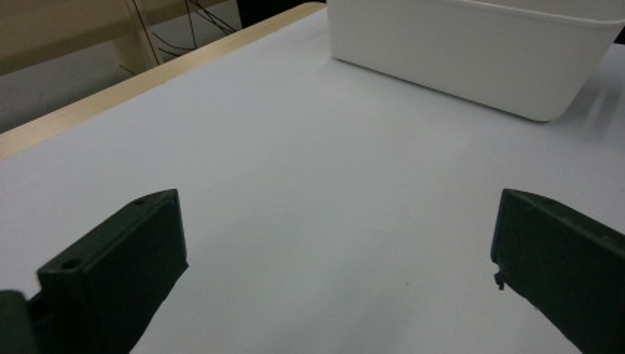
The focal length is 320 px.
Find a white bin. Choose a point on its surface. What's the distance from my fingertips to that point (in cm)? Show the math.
Where the fingertips would meet: at (339, 198), depth ≈ 11.4 cm
White bin: at (472, 50), depth ≈ 29.9 cm
Ahead = object depth - fingertip depth = 29.9 - 11.4 = 18.5 cm
Right of the fingertips ≈ 14.1 cm
Down from the fingertips ≈ -12.6 cm
Distance = sqrt(ahead^2 + right^2 + down^2) = sqrt(18.5^2 + 14.1^2 + (-12.6)^2) = 26.5 cm
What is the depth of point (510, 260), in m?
0.08
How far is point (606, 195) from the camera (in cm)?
24.4
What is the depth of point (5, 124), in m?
1.51
